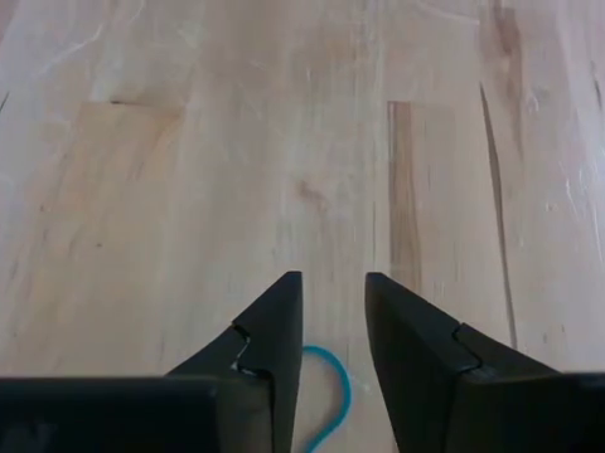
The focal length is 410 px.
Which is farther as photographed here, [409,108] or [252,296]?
[409,108]

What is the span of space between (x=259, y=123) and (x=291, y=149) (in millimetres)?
19

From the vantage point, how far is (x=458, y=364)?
0.201 feet

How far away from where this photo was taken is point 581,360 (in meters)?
0.145

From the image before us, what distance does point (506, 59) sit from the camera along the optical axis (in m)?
0.194

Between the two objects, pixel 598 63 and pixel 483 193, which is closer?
pixel 483 193

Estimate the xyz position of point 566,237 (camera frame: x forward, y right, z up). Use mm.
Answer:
(162, 105, -4)

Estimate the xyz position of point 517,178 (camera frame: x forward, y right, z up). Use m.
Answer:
(0.171, 0.090, 0.020)

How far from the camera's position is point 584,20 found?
0.672 feet

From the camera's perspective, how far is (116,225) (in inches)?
6.15

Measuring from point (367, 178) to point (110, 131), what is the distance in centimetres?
10.9

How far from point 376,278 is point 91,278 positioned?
106 mm

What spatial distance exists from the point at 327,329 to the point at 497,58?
0.498ft

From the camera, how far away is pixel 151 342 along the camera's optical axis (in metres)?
0.141

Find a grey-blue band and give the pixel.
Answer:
(347, 393)

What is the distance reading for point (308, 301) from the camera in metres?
0.149

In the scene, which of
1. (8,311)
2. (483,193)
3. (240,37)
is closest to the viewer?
(8,311)

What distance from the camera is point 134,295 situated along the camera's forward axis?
147 mm
